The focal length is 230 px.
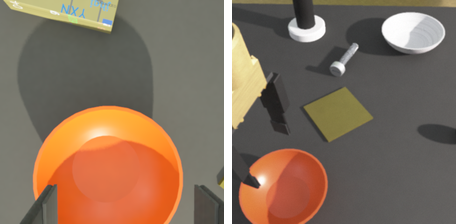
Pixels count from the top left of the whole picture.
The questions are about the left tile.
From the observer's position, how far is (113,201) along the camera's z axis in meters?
0.238

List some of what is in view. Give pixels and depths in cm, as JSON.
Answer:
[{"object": "bowl", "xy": [110, 169], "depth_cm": 23.7}]

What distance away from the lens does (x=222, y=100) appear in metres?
0.248

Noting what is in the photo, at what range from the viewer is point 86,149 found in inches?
9.22

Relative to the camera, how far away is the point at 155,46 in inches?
9.45

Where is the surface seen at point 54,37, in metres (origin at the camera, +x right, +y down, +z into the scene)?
(-0.058, -0.075, 0.231)

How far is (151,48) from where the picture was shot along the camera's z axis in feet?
0.787

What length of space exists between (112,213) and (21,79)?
163 mm

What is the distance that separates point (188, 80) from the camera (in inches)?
9.62

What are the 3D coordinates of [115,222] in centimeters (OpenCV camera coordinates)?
(0.3, 10.8, 22.7)

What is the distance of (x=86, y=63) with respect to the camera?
0.235 metres

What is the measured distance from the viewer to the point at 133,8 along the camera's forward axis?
9.31 inches
